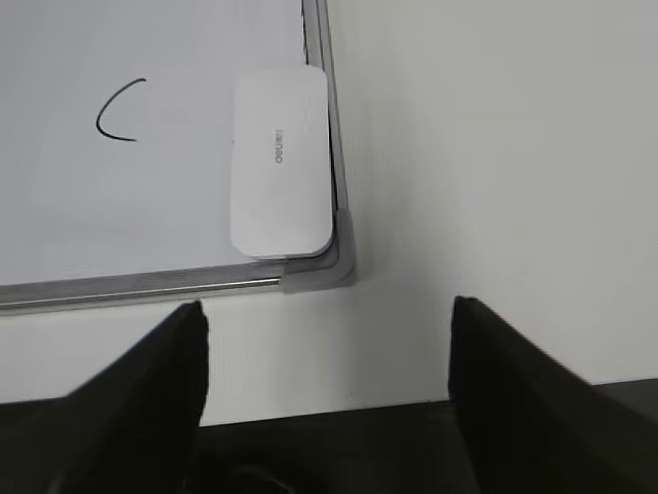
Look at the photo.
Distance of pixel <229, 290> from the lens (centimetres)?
31.3 cm or so.

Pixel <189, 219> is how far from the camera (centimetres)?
Roughly 33.0 cm.

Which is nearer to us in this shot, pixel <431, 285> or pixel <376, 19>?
Pixel <431, 285> is closer.

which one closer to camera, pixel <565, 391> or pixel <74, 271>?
Going with pixel <565, 391>.

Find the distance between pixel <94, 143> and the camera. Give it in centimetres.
Its depth is about 35.6 cm.

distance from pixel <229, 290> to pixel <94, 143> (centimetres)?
That's roughly 14.9 cm.

